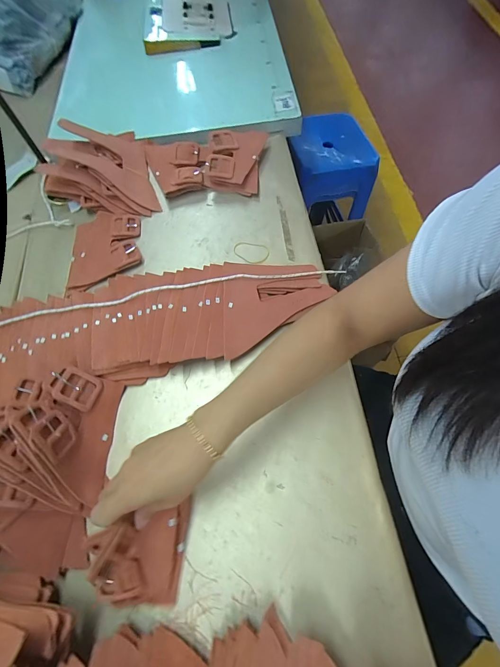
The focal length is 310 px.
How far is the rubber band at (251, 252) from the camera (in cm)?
55.0
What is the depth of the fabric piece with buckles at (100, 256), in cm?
55.8
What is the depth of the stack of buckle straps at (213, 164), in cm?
60.5
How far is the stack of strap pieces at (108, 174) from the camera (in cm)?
58.3
